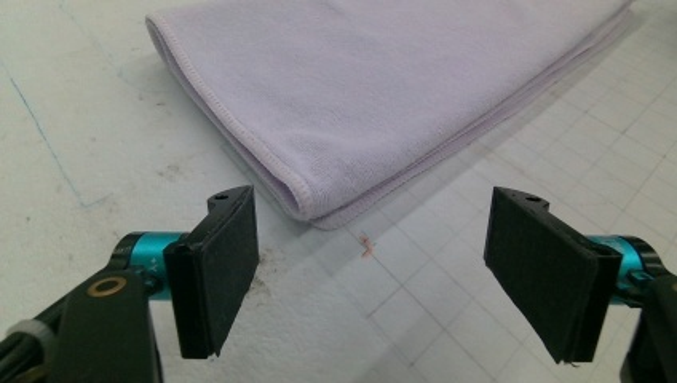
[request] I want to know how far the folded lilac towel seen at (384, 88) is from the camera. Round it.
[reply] 21 centimetres.
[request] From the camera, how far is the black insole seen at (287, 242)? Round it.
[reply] No black insole visible.
